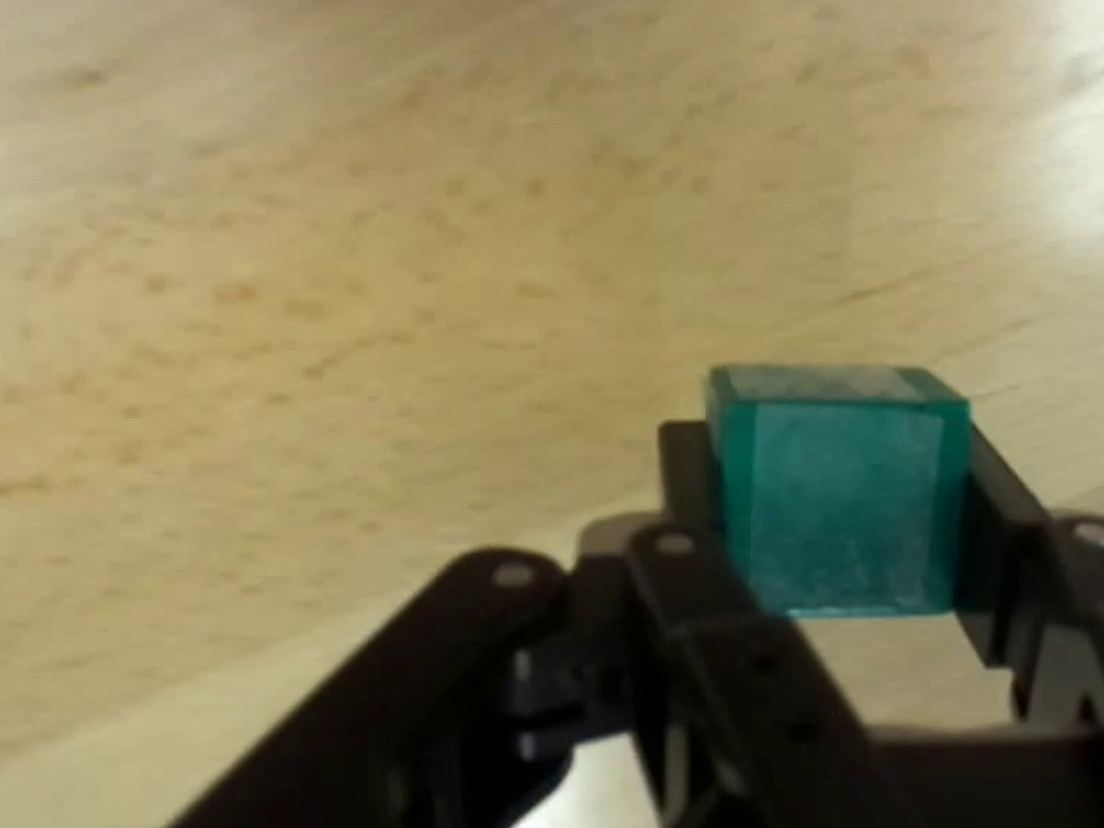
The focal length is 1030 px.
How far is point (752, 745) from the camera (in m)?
0.08
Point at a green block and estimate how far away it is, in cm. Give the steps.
Pixel: (842, 510)
Edge pixels: (839, 366), (839, 616)
Apparent size = 616 - 366 = 250 px
Actual size ≈ 3.6 cm
Distance = focal length × actual size / apparent size = 1030 × 3.6 / 250 = 14.8 cm
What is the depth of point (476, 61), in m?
0.17
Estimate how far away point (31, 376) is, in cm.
17.5
